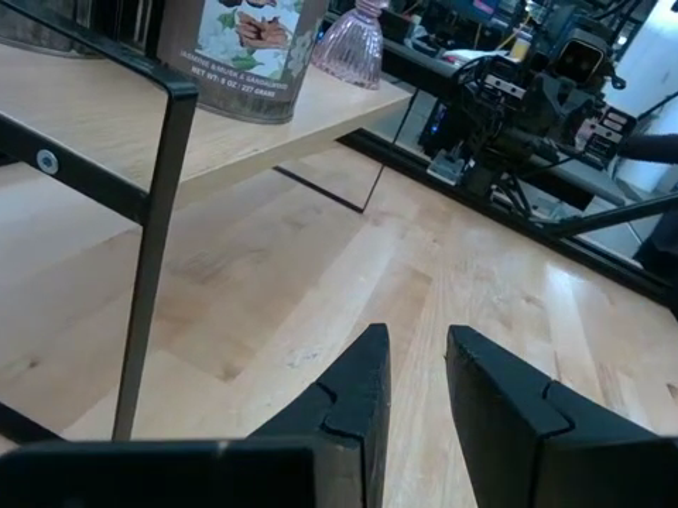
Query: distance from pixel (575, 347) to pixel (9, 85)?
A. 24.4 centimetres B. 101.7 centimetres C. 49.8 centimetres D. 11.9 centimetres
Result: C.
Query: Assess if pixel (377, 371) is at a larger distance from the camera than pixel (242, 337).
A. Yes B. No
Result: B.
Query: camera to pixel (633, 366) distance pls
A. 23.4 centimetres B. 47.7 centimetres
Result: B.
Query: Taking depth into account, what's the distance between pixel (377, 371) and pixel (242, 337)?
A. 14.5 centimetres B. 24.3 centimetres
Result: B.
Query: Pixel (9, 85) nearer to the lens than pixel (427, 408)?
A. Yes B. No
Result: A.
